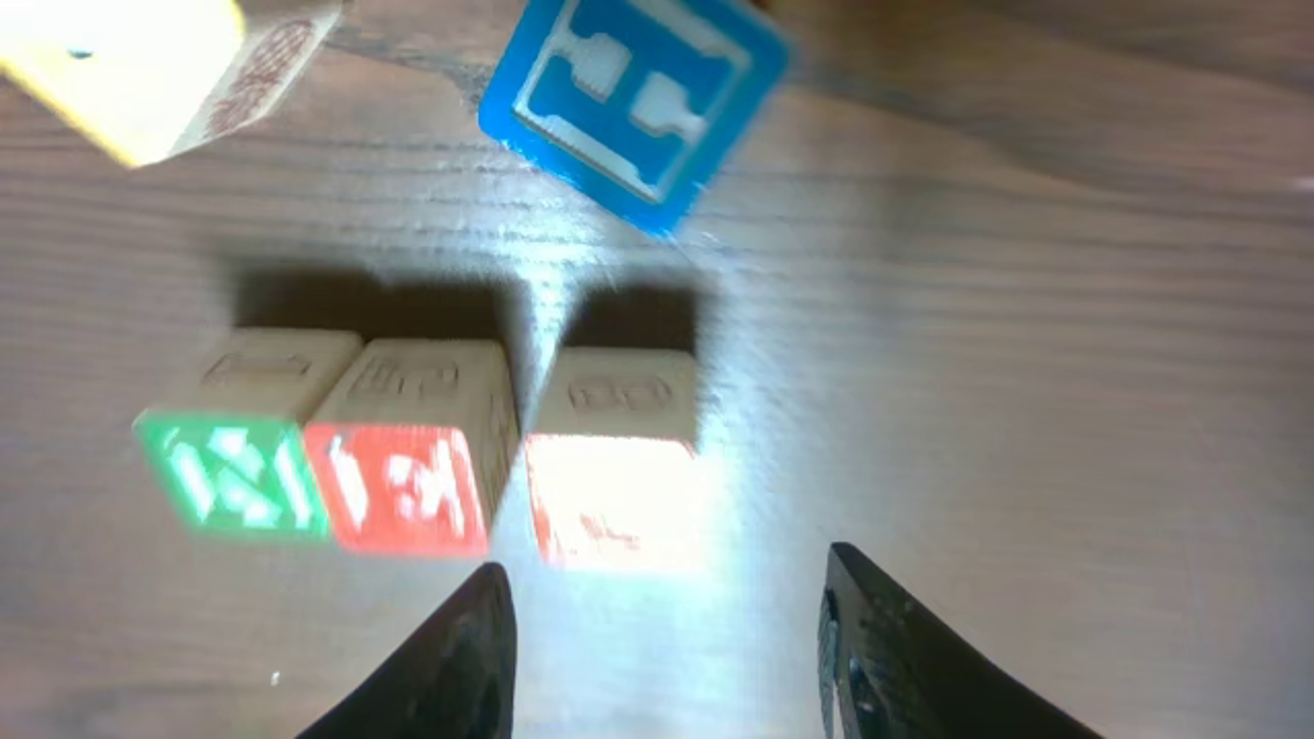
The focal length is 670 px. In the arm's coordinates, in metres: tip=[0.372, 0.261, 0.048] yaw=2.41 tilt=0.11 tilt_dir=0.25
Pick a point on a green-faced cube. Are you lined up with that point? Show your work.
Green-faced cube: pixel (220, 430)
Where the gripper would land: (660, 486)
Error right in the image: about -0.079 m
Error up in the image: about 0.008 m
Image right, in the arm's axes = (cos(yaw), sin(yaw)) = (cos(2.41), sin(2.41)) = (-0.744, 0.668)
Image up, in the arm's axes = (-sin(yaw), cos(yaw)) = (-0.668, -0.744)
Move = error right * image right + error up * image up = -0.079 * (-0.744, 0.668) + 0.008 * (-0.668, -0.744) = (0.053, -0.059) m
Target = tip + move = (0.372, 0.261) + (0.053, -0.059) = (0.425, 0.202) m
Length of the move = sqrt(0.053^2 + (-0.059)^2) = 0.079 m
Lined up (within 0.02 m)? 0.079 >= 0.02, so no
